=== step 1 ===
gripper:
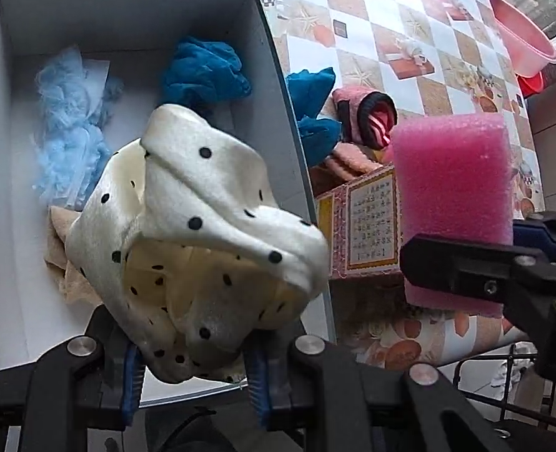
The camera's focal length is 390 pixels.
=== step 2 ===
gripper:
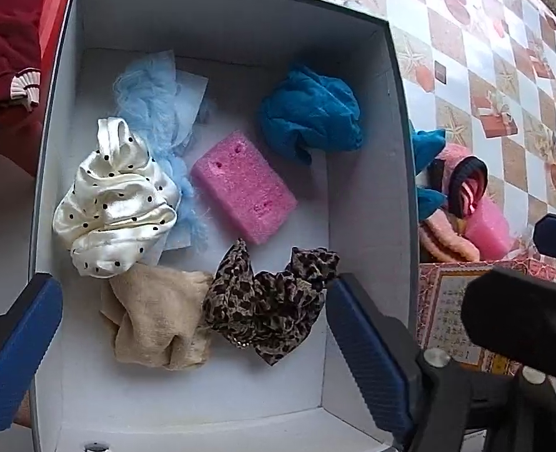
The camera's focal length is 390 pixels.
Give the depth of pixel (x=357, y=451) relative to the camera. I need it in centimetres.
From the lens, pixel (x=357, y=451) is about 21.1 cm away.
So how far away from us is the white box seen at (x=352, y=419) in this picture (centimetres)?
The distance from the camera to the white box seen at (x=352, y=419) is 25.4 cm.
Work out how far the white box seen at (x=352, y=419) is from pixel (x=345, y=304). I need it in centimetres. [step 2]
The white box seen at (x=352, y=419) and pixel (x=345, y=304) sit about 18.9 cm from each other.
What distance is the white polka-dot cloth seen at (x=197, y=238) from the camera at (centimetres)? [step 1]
The camera is separated from the white polka-dot cloth seen at (x=197, y=238) by 6.7 cm.
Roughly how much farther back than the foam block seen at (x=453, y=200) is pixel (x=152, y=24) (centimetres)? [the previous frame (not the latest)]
Pixel (x=152, y=24) is farther from the camera than the foam block seen at (x=453, y=200) by 15.4 cm.
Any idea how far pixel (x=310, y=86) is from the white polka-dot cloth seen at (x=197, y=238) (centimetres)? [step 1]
The white polka-dot cloth seen at (x=197, y=238) lies at a distance from pixel (x=310, y=86) of about 27.6 cm.
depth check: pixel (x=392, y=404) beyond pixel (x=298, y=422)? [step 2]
No
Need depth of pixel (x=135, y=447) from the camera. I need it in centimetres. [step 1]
Measured from the camera, pixel (x=135, y=447) is 73.4 cm away.
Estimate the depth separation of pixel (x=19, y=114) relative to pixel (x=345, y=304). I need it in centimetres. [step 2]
From the camera, pixel (x=19, y=114) is more distant than pixel (x=345, y=304) by 30.3 cm.
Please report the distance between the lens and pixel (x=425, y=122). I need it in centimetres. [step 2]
Seen from the camera, pixel (x=425, y=122) lies at a depth of 36.6 cm.
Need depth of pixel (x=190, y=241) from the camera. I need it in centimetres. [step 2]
From where the picture was taken, pixel (x=190, y=241) is about 23.7 cm away.
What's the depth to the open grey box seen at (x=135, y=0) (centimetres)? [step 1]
Seen from the camera, the open grey box seen at (x=135, y=0) lies at a depth of 24.2 cm.
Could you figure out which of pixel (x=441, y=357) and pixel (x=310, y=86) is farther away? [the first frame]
In terms of distance to the camera, between pixel (x=441, y=357) and pixel (x=310, y=86) the larger belongs to pixel (x=441, y=357).
